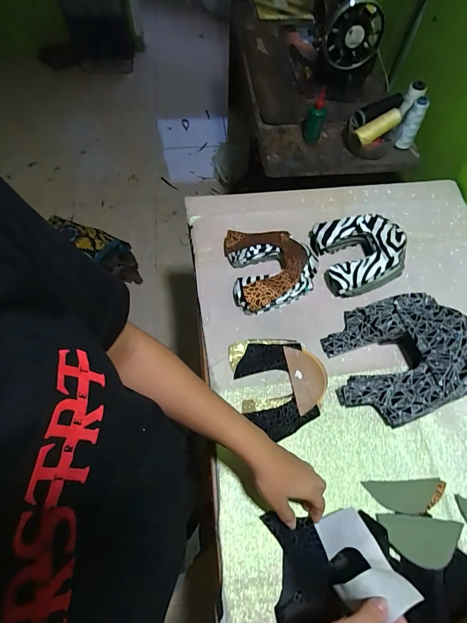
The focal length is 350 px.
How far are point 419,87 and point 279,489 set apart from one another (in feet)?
2.999

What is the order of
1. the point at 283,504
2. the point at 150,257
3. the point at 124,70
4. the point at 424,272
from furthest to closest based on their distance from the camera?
the point at 124,70 → the point at 150,257 → the point at 424,272 → the point at 283,504

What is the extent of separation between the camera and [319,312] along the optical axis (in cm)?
64.8

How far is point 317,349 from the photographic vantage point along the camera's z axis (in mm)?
607

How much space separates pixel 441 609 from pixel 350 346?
1.135ft

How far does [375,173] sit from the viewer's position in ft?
2.831

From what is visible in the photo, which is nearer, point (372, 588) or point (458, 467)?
point (372, 588)

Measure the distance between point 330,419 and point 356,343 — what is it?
0.446ft

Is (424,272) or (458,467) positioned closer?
(458,467)

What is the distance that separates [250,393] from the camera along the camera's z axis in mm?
567

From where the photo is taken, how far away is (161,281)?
1600mm

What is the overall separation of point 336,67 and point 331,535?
0.962 metres

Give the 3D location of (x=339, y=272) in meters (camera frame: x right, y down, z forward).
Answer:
(0.193, -0.072, 0.645)

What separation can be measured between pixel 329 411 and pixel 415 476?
5.68 inches

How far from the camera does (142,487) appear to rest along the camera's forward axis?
12.24 inches

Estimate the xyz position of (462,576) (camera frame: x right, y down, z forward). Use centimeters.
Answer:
(28.5, 33.0, 44.1)

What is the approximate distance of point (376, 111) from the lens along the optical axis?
0.861 metres

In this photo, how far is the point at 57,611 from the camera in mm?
170

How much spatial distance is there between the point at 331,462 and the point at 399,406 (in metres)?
0.132

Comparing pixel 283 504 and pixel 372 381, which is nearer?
pixel 283 504

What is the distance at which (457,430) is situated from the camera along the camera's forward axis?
0.544 m

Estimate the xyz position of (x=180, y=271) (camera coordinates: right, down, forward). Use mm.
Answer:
(-237, -180, 1585)

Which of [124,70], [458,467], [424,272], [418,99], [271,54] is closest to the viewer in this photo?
[458,467]
